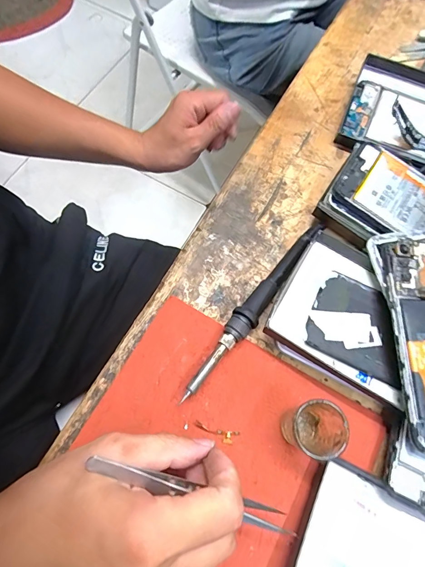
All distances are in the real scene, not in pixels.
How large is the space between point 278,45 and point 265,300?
0.560 metres

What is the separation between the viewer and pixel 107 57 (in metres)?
1.268

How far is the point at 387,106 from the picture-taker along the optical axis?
36.7 cm

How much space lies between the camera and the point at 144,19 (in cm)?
68.7

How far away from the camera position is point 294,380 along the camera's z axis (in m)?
0.284

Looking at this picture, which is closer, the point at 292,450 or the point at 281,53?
the point at 292,450

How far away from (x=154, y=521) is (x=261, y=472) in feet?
0.395

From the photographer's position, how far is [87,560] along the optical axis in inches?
6.18

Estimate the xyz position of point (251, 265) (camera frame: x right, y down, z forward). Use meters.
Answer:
(0.035, -0.017, 0.322)

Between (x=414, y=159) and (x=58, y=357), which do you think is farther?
(x=58, y=357)

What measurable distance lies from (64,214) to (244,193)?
27.4 cm

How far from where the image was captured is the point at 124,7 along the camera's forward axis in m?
1.250

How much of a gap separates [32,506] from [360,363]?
9.00 inches

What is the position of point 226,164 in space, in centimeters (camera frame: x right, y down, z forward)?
(4.4, -38.1, 114.9)

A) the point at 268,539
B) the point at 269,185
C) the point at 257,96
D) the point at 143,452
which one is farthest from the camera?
the point at 257,96

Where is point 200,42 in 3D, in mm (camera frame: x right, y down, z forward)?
(-24, -482, 718)

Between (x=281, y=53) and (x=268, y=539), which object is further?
(x=281, y=53)

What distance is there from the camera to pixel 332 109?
0.390 m

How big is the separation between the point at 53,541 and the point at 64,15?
1.582m

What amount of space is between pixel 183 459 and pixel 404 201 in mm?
278

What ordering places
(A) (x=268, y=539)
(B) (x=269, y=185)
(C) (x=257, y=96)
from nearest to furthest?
(A) (x=268, y=539) → (B) (x=269, y=185) → (C) (x=257, y=96)

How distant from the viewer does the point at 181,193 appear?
1.138 meters

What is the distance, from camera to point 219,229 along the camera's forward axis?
0.329m
